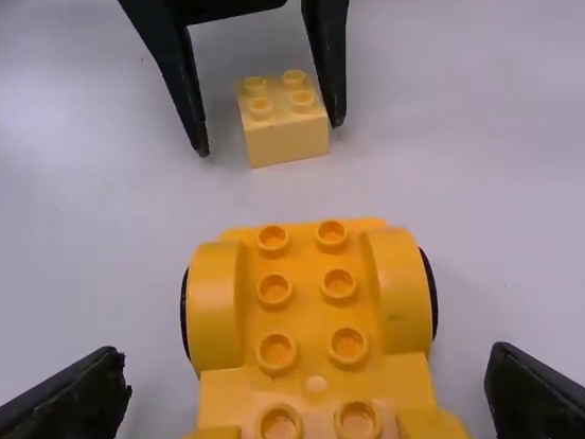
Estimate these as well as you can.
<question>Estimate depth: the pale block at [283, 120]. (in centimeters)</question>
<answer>15.5 centimeters</answer>
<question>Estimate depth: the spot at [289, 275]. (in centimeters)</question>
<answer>10.8 centimeters</answer>
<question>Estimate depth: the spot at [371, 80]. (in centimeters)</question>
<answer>20.3 centimeters</answer>
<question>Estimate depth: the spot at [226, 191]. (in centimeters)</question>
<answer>16.0 centimeters</answer>
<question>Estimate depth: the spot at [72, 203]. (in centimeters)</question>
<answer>16.2 centimeters</answer>
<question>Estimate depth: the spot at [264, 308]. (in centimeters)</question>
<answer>10.1 centimeters</answer>
